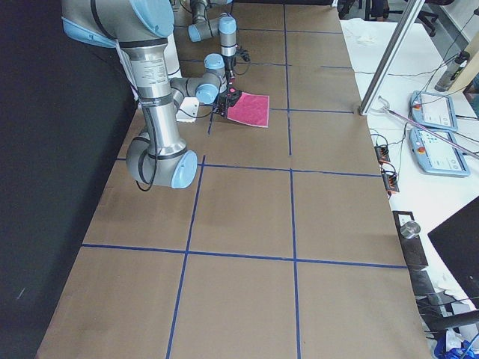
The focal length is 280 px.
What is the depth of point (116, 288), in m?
0.949
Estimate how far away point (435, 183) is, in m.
1.315
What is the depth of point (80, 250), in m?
1.024
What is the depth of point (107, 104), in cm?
132.8
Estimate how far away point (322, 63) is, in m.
1.706
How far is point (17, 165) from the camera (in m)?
0.805
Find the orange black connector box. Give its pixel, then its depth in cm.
(382, 152), 137.8 cm
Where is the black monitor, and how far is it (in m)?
(455, 241), 0.890 m
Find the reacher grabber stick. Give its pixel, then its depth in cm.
(386, 108), 159.4 cm
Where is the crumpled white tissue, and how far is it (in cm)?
(364, 40), 203.8 cm
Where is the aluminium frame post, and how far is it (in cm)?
(409, 11), 102.1 cm
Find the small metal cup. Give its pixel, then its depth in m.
(409, 229), 1.079 m
